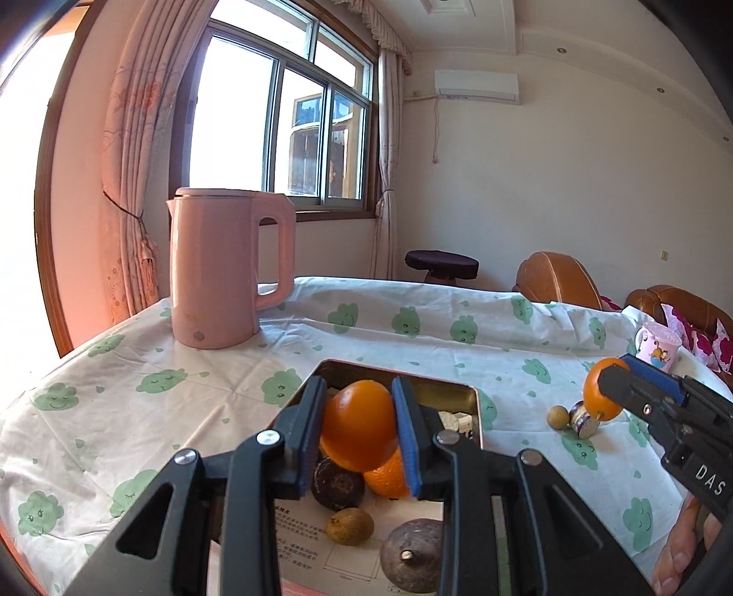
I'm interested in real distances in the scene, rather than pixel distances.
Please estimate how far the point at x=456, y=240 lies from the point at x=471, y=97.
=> ~144.4cm
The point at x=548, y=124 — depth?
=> ~163.1cm
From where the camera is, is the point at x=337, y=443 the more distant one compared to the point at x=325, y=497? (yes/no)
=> no
